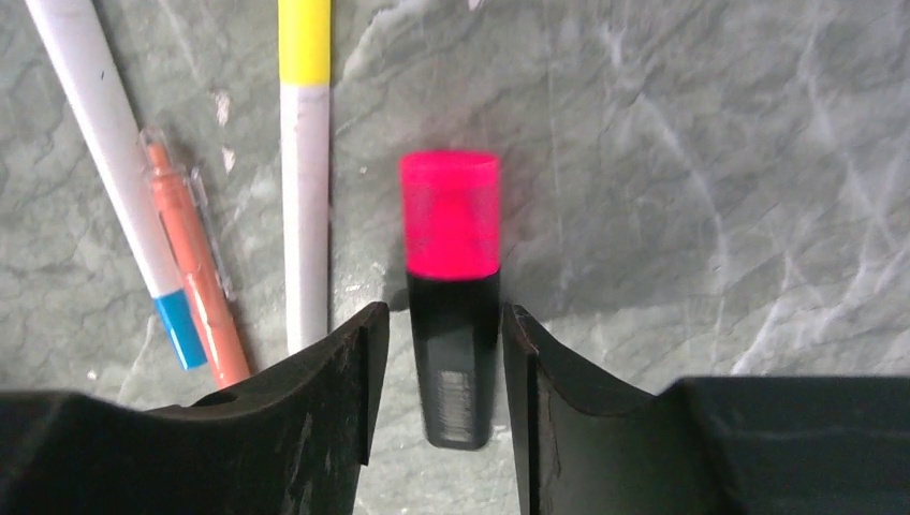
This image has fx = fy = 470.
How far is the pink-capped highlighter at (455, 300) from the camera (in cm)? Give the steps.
Real size ~ 2.7 cm
Endpoints: (409, 301), (500, 300)
Apparent size = sqrt((500 - 409)**2 + (301 - 300)**2) = 91 px
Distance from the camera = focal length * real size / apparent size = 470 * 2.7 / 91 = 13.9 cm
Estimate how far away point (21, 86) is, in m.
0.133
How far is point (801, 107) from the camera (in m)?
0.116
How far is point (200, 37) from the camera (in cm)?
12.2
